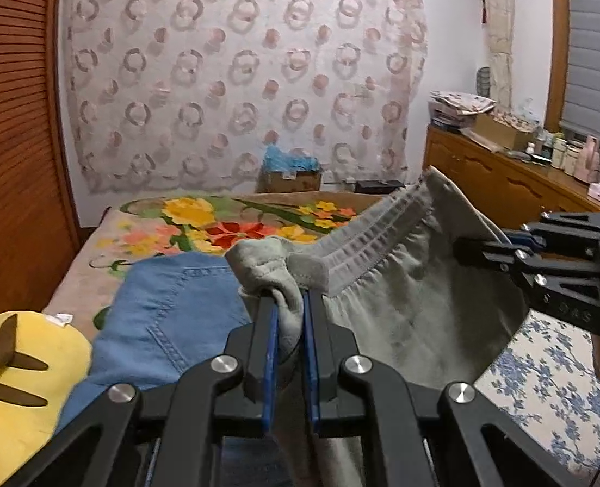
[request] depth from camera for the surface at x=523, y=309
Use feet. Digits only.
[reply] 0.6
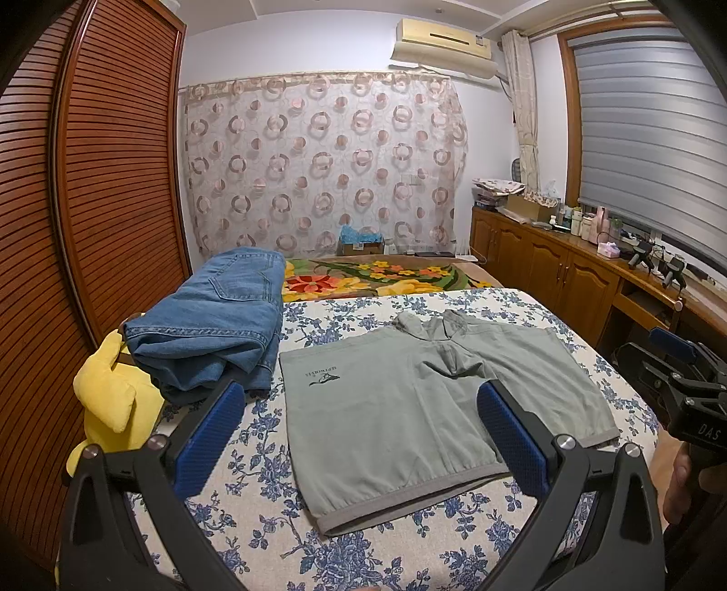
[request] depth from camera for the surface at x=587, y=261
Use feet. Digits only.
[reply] 3.5
